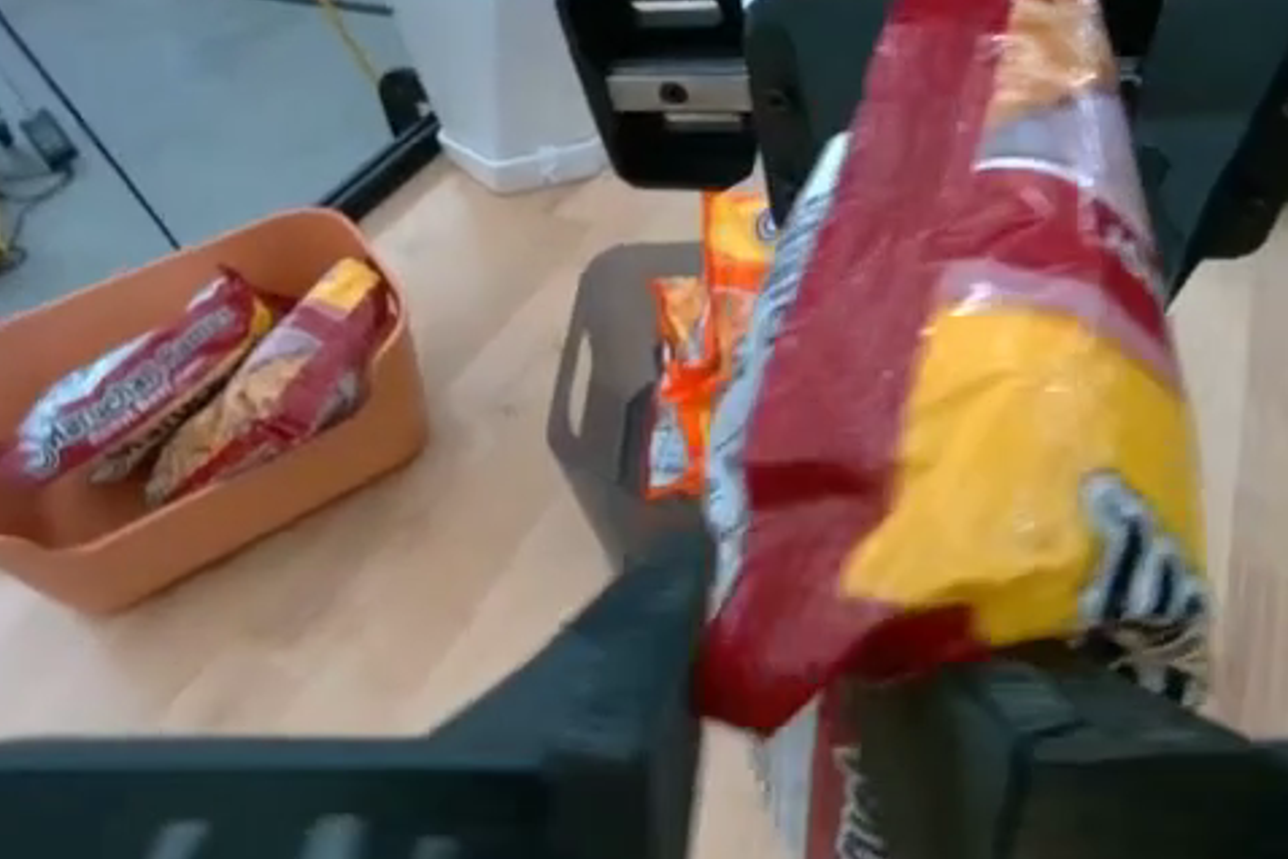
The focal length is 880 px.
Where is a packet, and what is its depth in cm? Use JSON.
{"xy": [114, 409], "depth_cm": 36.5}
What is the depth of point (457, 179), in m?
0.614
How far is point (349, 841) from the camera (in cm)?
3.6
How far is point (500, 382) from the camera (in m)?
0.467
